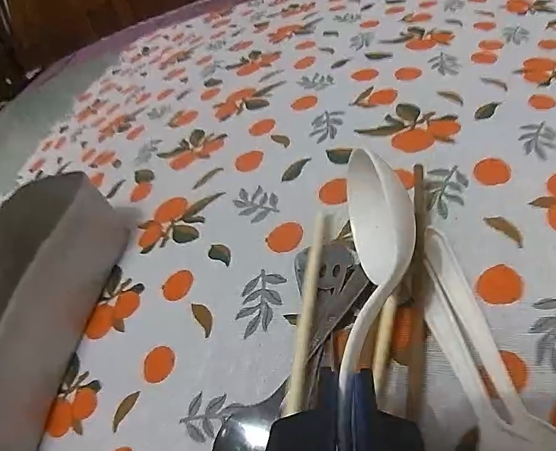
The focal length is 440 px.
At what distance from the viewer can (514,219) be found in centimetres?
19.1

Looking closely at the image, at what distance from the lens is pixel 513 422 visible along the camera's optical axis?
0.128 metres

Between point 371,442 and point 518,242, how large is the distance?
141mm

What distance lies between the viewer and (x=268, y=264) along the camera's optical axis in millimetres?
229

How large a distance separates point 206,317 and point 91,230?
101 millimetres

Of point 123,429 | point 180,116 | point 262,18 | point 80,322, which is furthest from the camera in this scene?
point 262,18

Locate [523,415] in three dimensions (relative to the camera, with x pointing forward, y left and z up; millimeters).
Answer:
(127, -86, -67)

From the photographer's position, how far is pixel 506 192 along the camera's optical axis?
0.203 meters

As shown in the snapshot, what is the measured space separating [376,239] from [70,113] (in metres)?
0.551

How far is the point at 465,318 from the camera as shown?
6.45 inches

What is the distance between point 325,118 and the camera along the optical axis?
303 millimetres

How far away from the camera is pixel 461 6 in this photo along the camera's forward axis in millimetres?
377

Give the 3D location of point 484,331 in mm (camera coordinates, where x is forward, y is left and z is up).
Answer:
(157, -82, -42)

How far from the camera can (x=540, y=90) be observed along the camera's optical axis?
24.9 cm

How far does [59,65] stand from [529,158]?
1770 millimetres

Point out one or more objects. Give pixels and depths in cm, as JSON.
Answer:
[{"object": "white spoon", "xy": [379, 214], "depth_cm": 17.0}, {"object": "smiley-faced metal handle", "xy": [330, 279], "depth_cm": 20.3}, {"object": "empty grey tray", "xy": [7, 322], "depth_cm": 20.2}]

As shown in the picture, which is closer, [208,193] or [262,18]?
[208,193]

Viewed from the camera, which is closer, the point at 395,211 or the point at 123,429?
the point at 395,211
